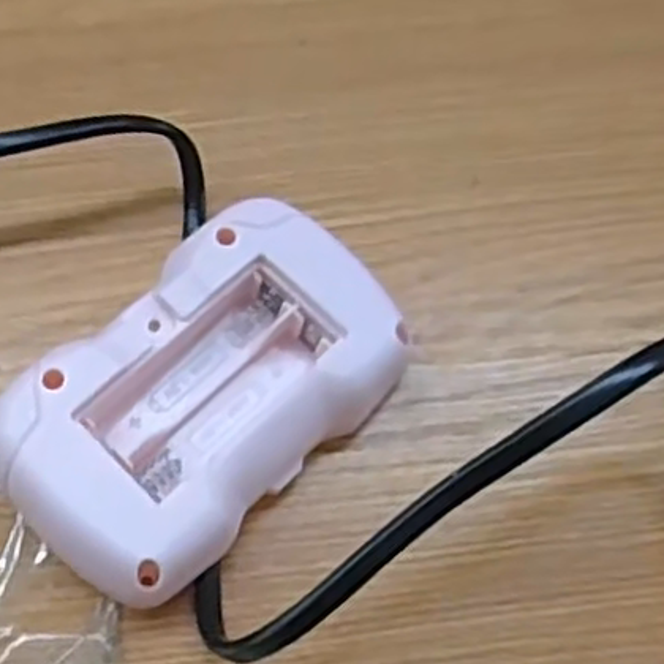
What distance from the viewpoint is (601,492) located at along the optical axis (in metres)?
0.22

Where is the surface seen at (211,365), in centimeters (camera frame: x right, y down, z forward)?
(-2.6, 0.7, 21.8)

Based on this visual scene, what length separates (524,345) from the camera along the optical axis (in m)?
0.23

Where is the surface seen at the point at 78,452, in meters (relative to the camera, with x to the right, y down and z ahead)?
(-0.049, 0.023, 0.191)

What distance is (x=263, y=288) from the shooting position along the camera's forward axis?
0.22 metres

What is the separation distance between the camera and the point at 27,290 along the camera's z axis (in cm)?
23.0

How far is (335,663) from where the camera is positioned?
20.3 cm

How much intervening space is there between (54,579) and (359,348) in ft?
0.26

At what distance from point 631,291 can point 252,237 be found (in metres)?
0.09

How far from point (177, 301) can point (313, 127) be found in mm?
68

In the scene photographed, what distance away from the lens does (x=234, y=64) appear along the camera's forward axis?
26.0 cm

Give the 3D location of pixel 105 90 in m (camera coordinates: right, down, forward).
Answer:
(-0.057, -0.060, 0.253)

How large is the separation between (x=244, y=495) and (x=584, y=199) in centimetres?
11.1

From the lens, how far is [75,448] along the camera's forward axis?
0.628ft

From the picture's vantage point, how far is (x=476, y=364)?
232 millimetres

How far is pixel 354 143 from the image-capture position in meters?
0.25

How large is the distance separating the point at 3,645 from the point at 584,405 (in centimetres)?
12.0
